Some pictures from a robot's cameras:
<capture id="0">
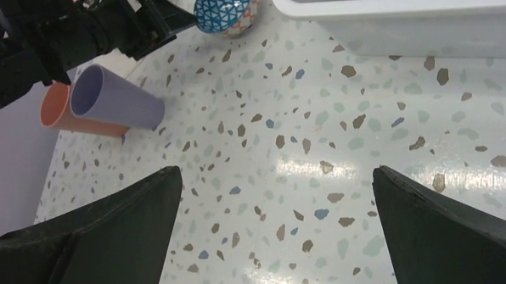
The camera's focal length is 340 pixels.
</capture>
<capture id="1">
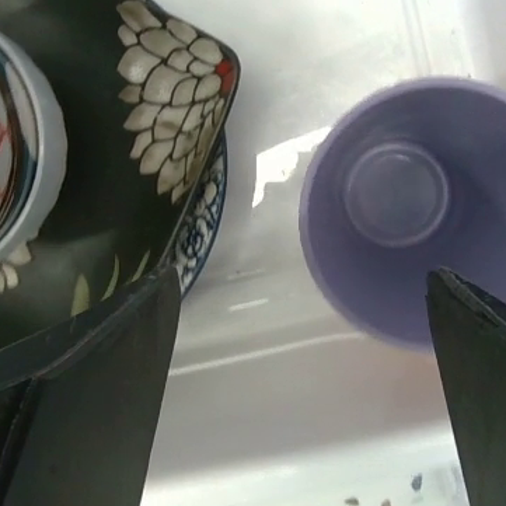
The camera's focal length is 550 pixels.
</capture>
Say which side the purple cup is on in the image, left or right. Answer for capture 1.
right

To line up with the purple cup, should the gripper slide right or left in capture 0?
left

